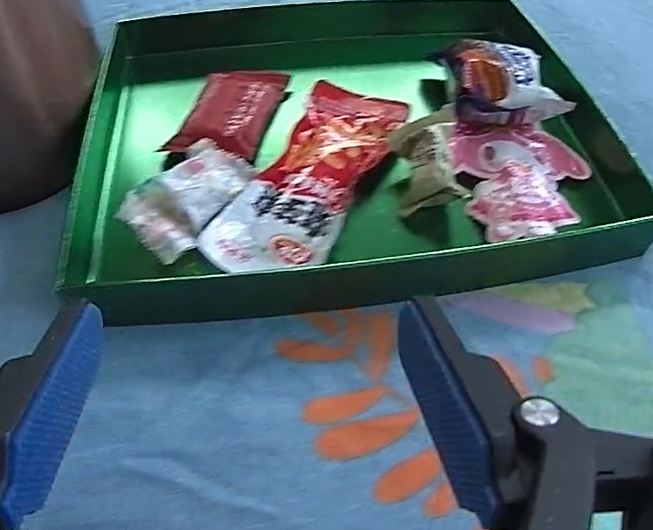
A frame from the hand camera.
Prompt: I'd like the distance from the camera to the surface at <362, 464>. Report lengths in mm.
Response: Roughly 196 millimetres from the viewpoint.

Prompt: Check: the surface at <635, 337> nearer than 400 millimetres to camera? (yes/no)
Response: yes

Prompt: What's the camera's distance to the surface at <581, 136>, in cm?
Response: 30.6 centimetres or so.

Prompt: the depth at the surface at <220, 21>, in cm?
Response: The depth is 33.8 centimetres.

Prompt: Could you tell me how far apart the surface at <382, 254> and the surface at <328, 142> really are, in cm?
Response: About 7.3 centimetres, straight-line.

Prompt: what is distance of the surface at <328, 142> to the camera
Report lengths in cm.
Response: It's 28.9 centimetres away.

